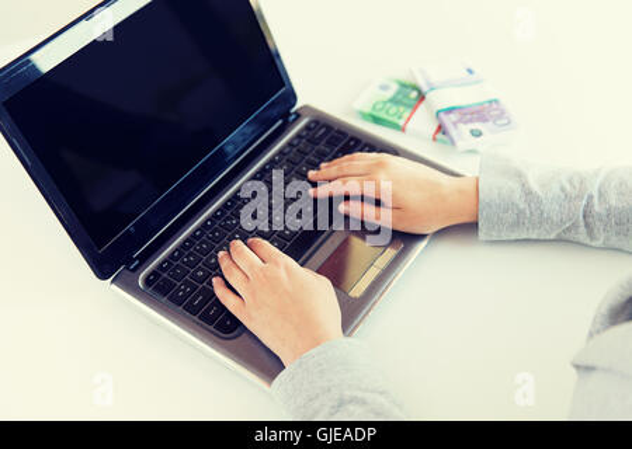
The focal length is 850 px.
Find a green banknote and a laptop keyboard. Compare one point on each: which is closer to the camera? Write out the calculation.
Green banknote: pixel (399, 108), depth: about 102.1 cm
Laptop keyboard: pixel (226, 228), depth: about 87.6 cm
Depths: 87.6 < 102.1
Closer: laptop keyboard
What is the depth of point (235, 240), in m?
0.864
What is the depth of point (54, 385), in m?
0.815
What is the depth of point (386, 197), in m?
0.901
